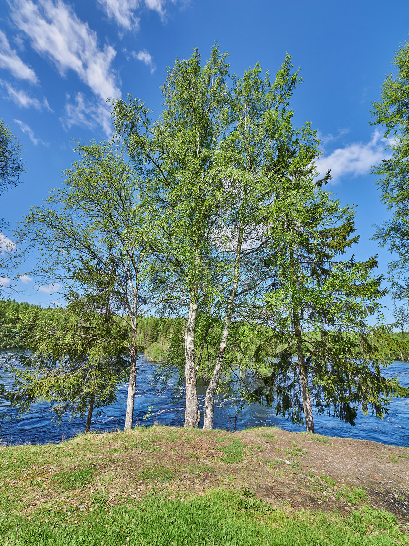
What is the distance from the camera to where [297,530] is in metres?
4.49

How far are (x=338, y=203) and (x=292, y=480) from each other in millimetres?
11182

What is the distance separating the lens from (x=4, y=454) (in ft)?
23.5

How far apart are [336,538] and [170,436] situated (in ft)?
20.2

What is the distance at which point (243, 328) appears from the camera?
1102 cm

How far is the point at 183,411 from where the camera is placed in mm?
21469

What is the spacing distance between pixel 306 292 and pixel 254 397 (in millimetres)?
7746

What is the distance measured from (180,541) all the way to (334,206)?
12668 mm

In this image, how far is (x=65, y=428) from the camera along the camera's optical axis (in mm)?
16453

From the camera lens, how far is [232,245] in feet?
40.0

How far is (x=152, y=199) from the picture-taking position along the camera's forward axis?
37.1ft

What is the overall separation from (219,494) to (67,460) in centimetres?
465

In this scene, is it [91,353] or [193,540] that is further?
[91,353]

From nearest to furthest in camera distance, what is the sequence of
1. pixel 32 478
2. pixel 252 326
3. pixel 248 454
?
pixel 32 478, pixel 248 454, pixel 252 326

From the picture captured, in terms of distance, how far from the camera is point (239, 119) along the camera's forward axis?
1297 cm

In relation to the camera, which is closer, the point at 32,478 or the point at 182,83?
the point at 32,478

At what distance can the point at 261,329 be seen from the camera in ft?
43.3

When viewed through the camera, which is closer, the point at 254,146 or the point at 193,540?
the point at 193,540

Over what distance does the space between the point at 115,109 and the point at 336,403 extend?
64.8 ft

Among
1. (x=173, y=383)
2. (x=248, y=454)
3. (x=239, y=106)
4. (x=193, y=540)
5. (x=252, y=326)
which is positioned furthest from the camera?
(x=173, y=383)

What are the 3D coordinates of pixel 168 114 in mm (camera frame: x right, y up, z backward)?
(-2099, 9111, -12867)

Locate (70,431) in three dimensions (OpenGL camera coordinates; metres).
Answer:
(-9.66, -11.35, -16.03)

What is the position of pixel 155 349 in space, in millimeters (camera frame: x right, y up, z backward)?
(-11457, -17996, -52406)
